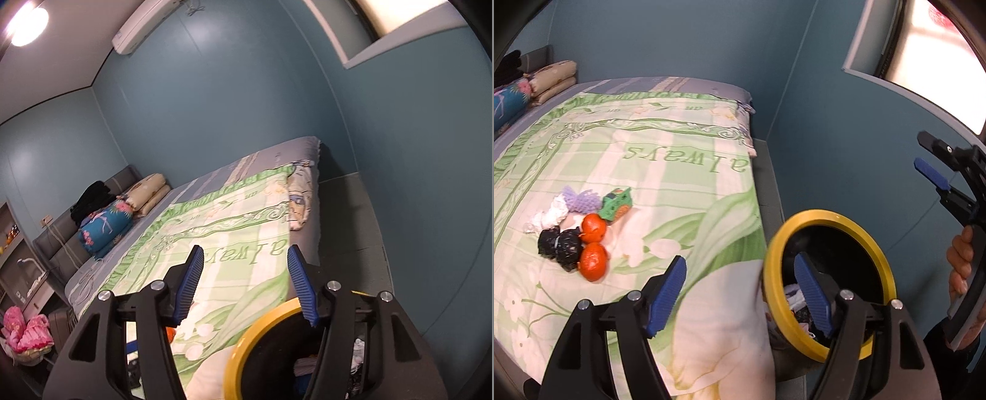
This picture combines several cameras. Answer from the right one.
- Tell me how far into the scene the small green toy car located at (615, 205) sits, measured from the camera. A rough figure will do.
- 27 cm.
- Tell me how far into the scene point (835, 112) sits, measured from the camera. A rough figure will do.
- 68 cm.
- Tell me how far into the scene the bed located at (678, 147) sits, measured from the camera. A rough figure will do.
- 48 cm.
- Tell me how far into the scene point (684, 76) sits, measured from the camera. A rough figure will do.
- 126 cm.
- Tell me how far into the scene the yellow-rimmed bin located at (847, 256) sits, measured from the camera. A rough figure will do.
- 35 cm.
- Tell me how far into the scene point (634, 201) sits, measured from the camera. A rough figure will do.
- 34 cm.
